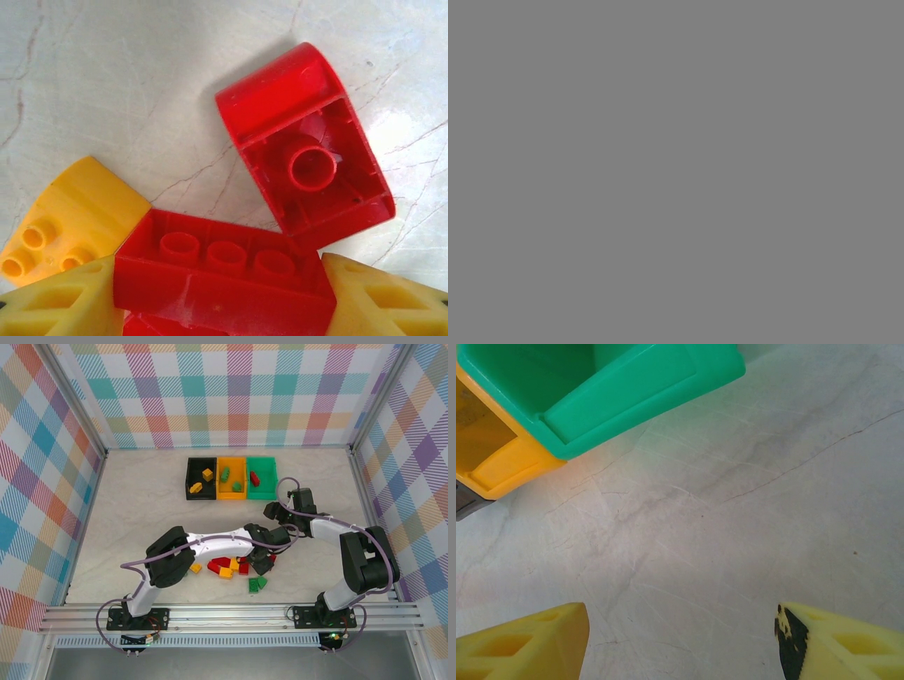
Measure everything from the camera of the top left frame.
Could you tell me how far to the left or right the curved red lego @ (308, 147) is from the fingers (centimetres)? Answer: Right 2.3 cm
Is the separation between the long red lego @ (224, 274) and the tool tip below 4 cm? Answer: Yes
